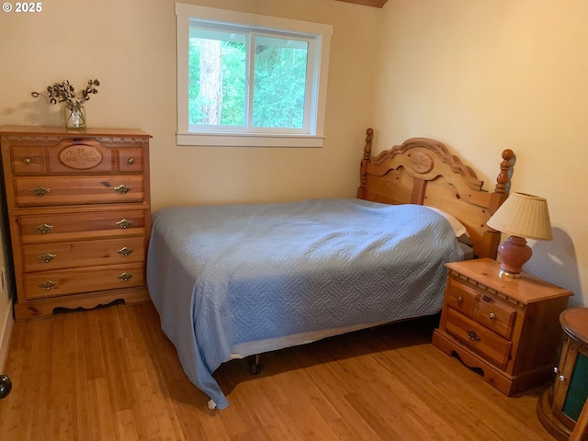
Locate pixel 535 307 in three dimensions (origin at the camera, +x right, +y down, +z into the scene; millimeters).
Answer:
(1203, 433, 2156)

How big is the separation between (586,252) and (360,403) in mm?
1438

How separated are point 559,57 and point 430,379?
6.25 ft

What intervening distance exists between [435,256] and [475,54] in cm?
140

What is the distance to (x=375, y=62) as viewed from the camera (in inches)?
151

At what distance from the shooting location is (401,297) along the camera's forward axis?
2.53 m

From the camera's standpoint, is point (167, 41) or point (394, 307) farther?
point (167, 41)

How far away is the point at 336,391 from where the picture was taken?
2.19 meters

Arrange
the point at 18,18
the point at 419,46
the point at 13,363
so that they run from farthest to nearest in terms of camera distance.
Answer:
the point at 419,46
the point at 18,18
the point at 13,363

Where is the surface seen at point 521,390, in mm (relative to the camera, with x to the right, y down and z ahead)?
(1193, 894, 2270)

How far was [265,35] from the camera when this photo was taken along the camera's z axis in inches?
135

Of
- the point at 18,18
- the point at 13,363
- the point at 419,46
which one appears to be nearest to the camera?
the point at 13,363

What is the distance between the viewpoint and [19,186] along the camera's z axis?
8.25 feet

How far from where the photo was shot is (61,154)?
2564 mm

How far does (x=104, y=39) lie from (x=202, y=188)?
1.22 meters

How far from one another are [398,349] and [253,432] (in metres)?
1.11

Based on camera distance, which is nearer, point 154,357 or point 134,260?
point 154,357

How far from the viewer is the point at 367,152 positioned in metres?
3.90

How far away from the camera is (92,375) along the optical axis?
2.19 meters

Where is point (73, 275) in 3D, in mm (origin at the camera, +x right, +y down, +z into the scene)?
(-1393, 345, 2727)

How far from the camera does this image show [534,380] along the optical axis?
230 cm

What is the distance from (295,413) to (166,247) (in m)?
1.19

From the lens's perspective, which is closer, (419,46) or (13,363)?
(13,363)
